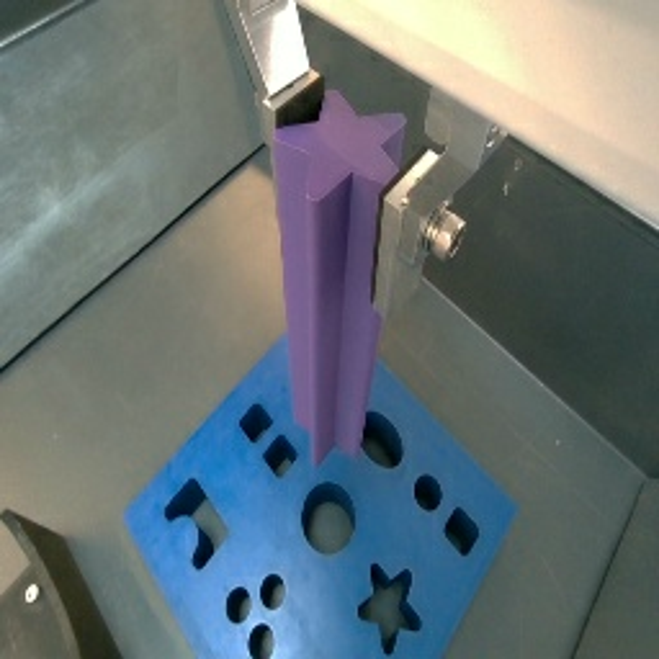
Estimate the true distance between pixel (346, 328) and pixel (631, 505). Reply in plain English.

14 inches or so.

Estimate the true distance between pixel (21, 467) and pixel (189, 459). Reply in plain English.

8 inches or so.

Estimate the true distance between pixel (315, 392) and pixel (529, 292). Reply in plain English.

11 inches or so.

Pixel (444, 603) and pixel (631, 505): which is further from the camera? Reply in plain English.

Pixel (631, 505) lies farther out.

Tell me the distance from the viewpoint to pixel (21, 467). Reply in plain English.

15 inches, roughly.

Tell me the distance between the camera and pixel (346, 328). Reply in plain English.

Maybe 6 inches.

